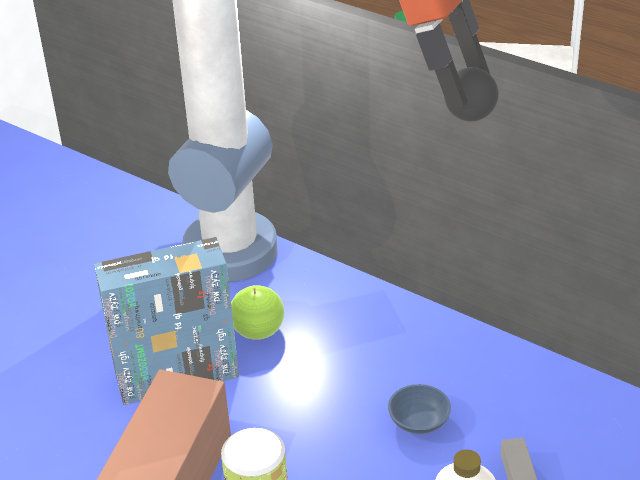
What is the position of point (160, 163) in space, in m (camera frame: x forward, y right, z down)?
(2.342, -0.295, -0.142)

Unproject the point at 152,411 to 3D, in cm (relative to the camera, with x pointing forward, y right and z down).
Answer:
(152.9, -20.2, 20.7)

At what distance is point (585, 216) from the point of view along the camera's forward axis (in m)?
1.807

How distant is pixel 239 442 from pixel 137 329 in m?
0.228

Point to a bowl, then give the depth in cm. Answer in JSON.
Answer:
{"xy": [419, 408], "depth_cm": 164.6}

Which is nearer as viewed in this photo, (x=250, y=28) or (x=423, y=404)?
(x=423, y=404)

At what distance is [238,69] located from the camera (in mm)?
1696

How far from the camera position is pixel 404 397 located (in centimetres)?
165.0

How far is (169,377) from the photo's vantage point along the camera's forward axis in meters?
1.573

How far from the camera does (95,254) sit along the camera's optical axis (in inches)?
75.89

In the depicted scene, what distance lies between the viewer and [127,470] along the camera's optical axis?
1.458 metres

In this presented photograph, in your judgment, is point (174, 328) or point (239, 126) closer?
point (174, 328)

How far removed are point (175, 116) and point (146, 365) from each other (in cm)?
70.6

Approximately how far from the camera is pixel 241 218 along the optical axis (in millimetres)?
1833

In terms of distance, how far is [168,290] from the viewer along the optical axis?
1582mm

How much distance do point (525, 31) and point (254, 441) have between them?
2564mm

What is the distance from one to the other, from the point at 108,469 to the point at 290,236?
83.9 cm
